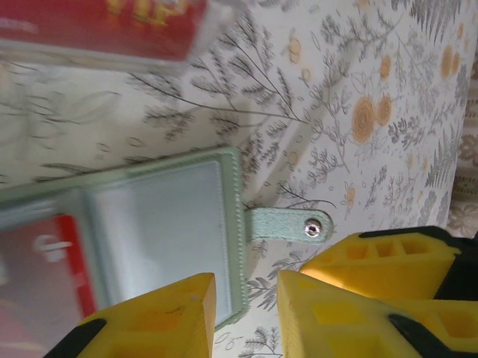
The red card at pixel (148,29) lies roughly 0.093 meters from the fingertips.
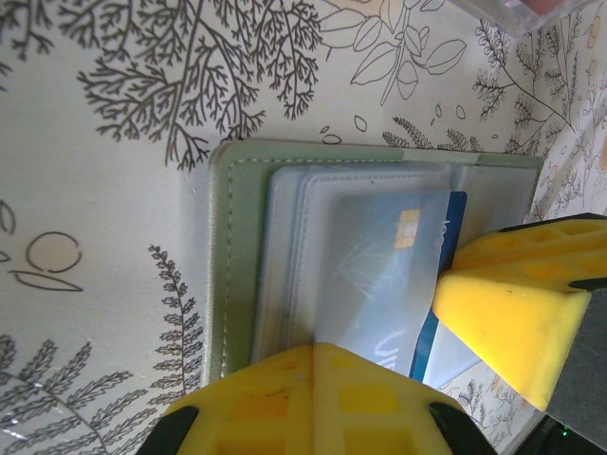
The blue credit card at pixel (458,198) lies roughly 0.071 meters from the fingertips.
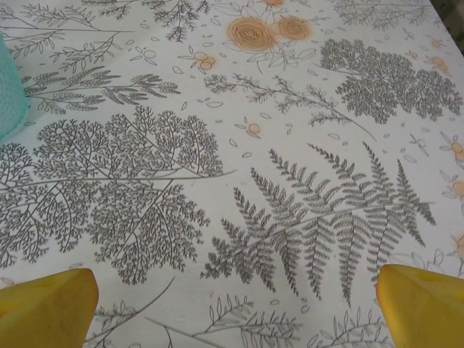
The teal cup lies roughly 0.147 meters from the fingertips.
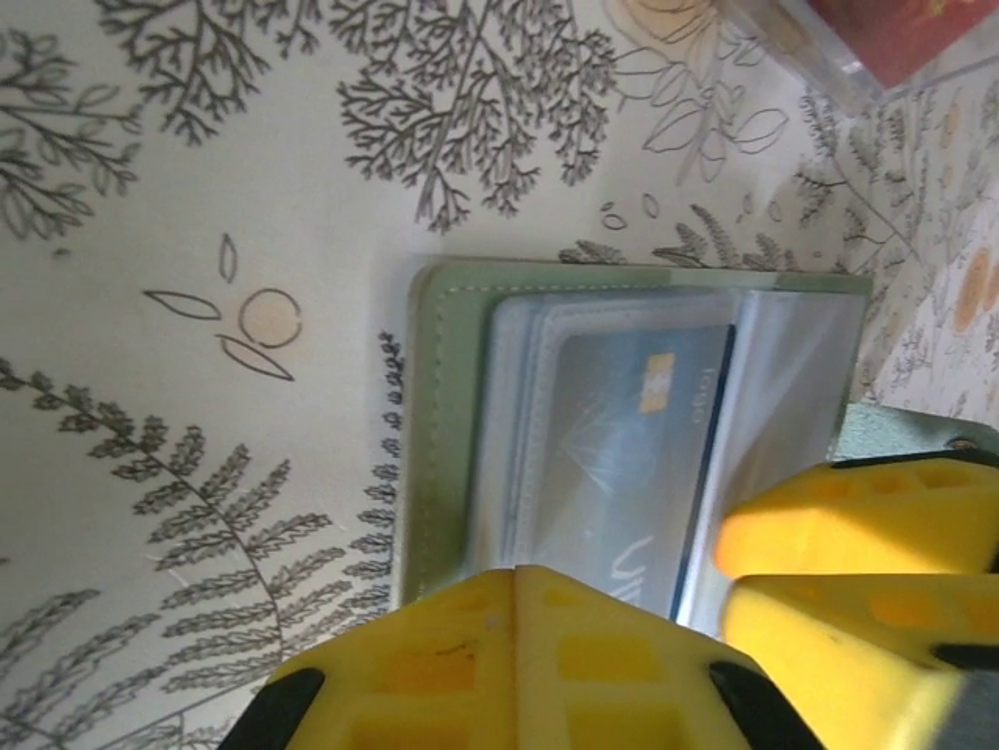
The blue credit card lies roughly 0.040 meters from the fingertips.
